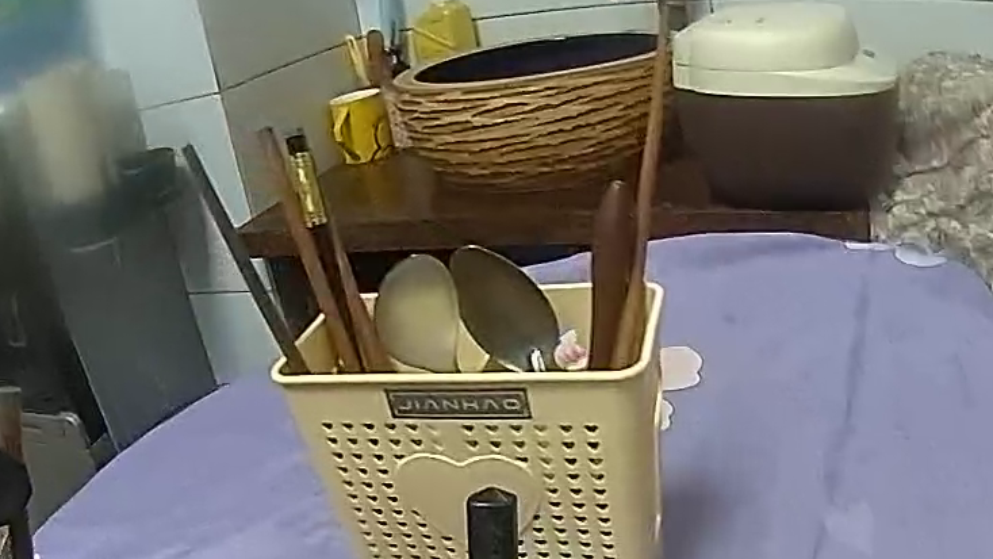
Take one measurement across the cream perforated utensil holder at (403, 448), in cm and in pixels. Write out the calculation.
Physical size ≈ 13.4 cm
Edge pixels: (325, 483), (659, 475)
Apparent size = √((659 − 325)² + (483 − 475)²) = 334 px
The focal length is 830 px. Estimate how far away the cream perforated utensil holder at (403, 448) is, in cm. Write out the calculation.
Distance = focal length × physical size / apparent size = 830 × 13.4 / 334 = 33.3 cm
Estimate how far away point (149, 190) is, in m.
1.013
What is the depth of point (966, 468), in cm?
40.7
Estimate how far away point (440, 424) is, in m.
0.300
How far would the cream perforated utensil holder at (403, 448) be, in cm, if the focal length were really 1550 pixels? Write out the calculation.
Distance = focal length × physical size / apparent size = 1550 × 13.4 / 334 = 62.2 cm
